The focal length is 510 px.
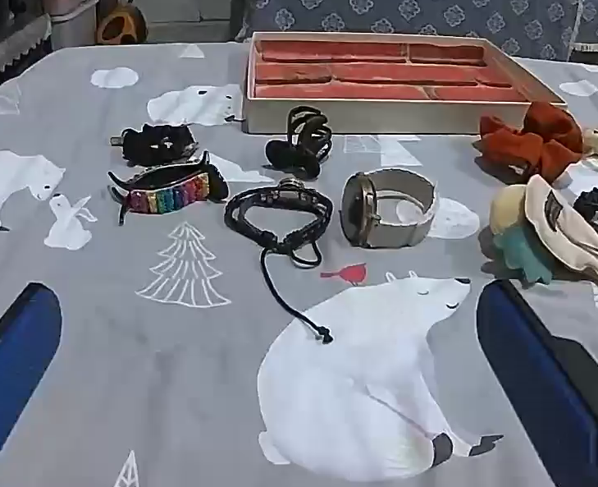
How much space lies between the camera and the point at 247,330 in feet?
0.894

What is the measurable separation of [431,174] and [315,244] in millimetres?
139

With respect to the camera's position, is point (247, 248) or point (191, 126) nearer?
point (247, 248)

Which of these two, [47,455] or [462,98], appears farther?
[462,98]

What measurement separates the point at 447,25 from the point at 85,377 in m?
1.805

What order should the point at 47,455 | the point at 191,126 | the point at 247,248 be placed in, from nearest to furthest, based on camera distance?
1. the point at 47,455
2. the point at 247,248
3. the point at 191,126

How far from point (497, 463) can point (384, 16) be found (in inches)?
67.69

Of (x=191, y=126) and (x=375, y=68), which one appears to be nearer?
(x=191, y=126)

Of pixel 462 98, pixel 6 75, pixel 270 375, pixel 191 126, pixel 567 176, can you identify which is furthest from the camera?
pixel 6 75

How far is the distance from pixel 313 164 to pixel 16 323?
325 millimetres

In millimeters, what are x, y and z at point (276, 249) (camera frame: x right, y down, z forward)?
(-15, 4, 326)

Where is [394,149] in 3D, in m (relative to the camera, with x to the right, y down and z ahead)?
(0.086, -0.082, 0.447)

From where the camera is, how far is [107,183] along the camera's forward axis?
0.378m

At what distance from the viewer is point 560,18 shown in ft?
5.509

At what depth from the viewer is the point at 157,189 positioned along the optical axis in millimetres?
351

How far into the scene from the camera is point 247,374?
249 millimetres

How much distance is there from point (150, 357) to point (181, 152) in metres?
0.211

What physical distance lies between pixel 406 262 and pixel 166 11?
3702mm

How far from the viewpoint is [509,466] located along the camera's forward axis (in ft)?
0.661

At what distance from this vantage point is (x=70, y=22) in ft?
8.491

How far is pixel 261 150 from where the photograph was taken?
0.435 m

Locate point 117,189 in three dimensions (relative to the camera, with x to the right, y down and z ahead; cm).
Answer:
(-14.0, -3.9, 37.5)

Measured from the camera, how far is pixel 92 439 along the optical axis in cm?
20.9
